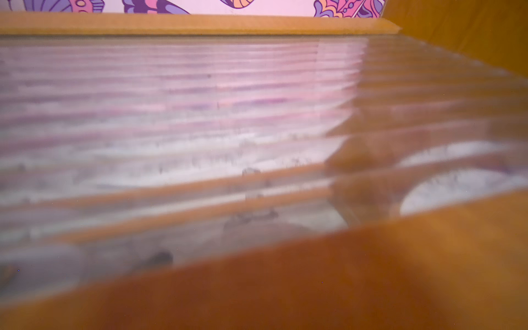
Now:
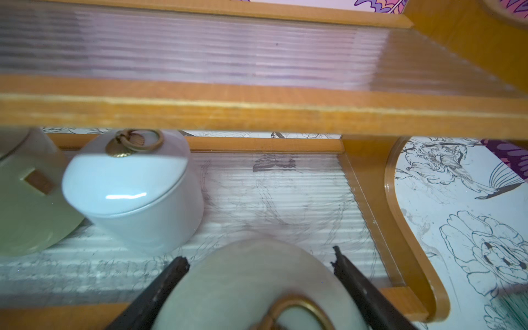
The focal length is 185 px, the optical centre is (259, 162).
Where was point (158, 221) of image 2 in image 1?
out of view
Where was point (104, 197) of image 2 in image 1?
out of view
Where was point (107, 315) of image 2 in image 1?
out of view
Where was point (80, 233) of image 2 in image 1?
out of view
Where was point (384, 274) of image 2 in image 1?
out of view
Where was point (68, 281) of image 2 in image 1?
out of view
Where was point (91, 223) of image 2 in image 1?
out of view
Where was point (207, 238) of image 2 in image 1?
out of view
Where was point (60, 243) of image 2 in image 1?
out of view
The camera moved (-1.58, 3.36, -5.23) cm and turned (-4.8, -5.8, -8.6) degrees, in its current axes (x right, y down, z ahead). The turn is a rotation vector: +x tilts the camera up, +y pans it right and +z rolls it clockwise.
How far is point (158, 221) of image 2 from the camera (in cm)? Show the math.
Same point in image 1: out of view, so can't triangulate
Depth: about 12.8 cm
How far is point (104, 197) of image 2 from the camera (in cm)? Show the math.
Same point in image 1: out of view, so can't triangulate
Depth: about 10.6 cm
